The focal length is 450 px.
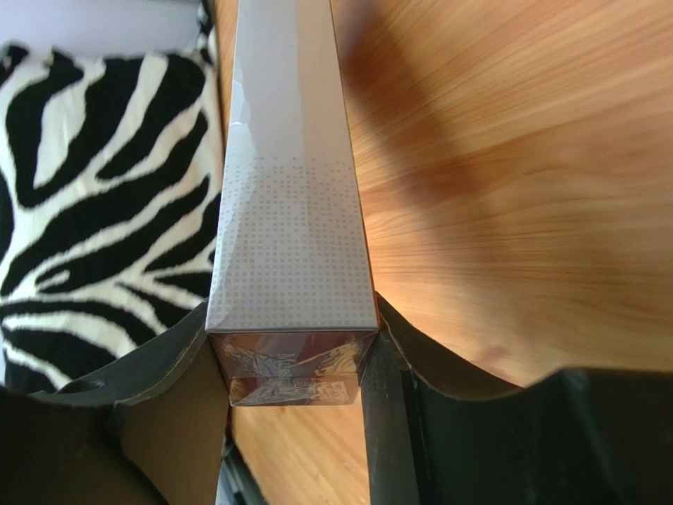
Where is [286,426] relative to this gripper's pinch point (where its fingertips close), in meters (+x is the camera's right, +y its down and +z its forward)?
(-0.027, 0.127, 0.222)

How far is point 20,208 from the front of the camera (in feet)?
1.69

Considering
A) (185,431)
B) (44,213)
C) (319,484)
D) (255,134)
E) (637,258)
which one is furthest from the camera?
(44,213)

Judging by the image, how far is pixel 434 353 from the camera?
0.10 metres

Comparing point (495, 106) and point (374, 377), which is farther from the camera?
point (495, 106)

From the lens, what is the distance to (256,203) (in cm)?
12.1

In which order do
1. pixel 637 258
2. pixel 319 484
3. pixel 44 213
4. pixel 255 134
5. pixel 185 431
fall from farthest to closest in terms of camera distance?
pixel 44 213, pixel 319 484, pixel 255 134, pixel 637 258, pixel 185 431

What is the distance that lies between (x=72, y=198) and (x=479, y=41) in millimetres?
511

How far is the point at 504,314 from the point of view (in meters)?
0.15

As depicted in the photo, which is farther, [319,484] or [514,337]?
[319,484]

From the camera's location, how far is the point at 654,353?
0.11 metres

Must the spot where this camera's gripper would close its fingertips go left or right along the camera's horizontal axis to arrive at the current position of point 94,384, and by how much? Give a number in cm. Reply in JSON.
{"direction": "left", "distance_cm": 2.5}

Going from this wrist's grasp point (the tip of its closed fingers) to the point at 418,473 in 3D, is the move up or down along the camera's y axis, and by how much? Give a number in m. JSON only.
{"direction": "down", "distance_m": 0.019}

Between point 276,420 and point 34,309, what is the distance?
0.34 m

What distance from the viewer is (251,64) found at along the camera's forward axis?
0.517 feet

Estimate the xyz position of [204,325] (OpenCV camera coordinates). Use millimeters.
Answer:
(-32, 18, 108)

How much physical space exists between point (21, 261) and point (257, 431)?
13.82 inches

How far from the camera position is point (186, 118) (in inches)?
21.70

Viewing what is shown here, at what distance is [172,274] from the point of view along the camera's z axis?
1.750 feet

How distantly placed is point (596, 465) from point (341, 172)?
10.2 centimetres

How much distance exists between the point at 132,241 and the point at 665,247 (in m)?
0.52

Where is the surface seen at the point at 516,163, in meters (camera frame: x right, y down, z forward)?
(0.054, -0.027, 0.141)

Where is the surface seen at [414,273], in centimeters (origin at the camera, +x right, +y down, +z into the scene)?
(3.2, 0.9, 19.3)

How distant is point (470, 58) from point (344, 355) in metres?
0.11

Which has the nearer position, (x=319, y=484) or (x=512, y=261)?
(x=512, y=261)

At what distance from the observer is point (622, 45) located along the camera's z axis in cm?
11.1

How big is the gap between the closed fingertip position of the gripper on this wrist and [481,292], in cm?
6.4
